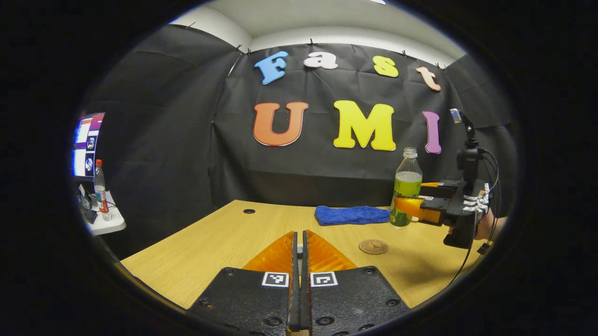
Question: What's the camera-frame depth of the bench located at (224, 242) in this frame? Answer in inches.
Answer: 12.4 in from the camera.

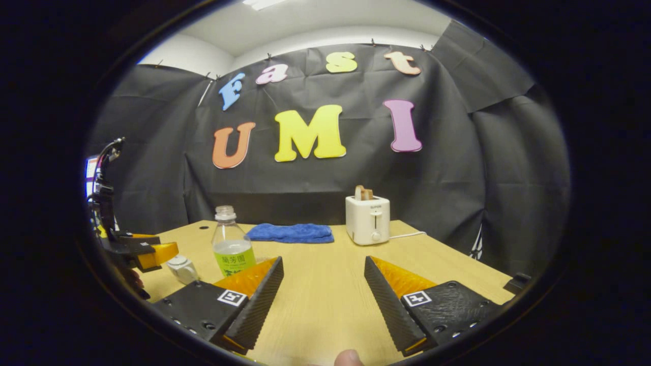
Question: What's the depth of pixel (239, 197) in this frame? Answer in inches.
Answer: 32.9 in from the camera.

